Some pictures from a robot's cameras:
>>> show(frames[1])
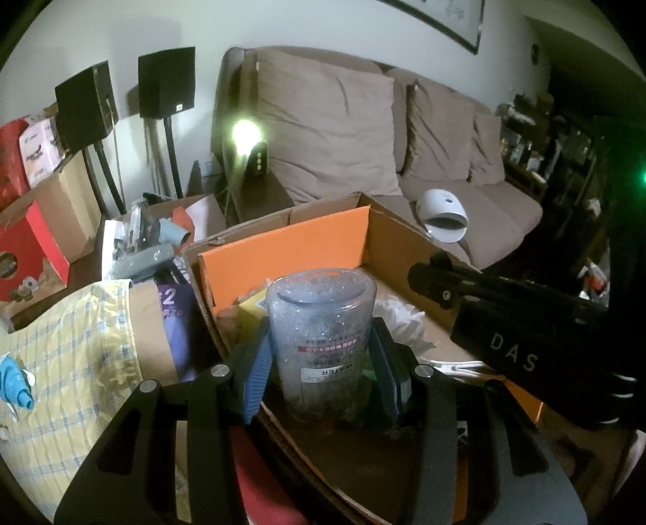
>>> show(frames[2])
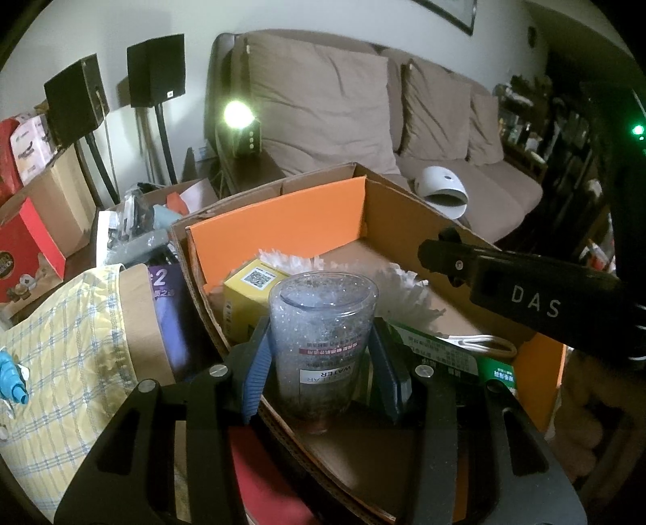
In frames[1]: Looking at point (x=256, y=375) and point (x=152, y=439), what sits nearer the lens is point (x=152, y=439).
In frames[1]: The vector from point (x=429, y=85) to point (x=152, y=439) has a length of 50 inches.
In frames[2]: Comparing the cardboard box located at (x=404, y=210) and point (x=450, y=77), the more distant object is point (x=450, y=77).
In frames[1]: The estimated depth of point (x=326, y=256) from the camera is 12 inches.
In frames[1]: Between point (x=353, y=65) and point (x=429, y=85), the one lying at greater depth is point (x=429, y=85).
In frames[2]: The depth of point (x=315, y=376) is 4 inches.
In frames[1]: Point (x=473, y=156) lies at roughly 45 inches from the camera.
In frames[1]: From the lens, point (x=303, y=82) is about 24 inches away.
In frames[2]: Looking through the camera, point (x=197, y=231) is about 8 inches away.
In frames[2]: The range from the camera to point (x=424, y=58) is 40 inches.
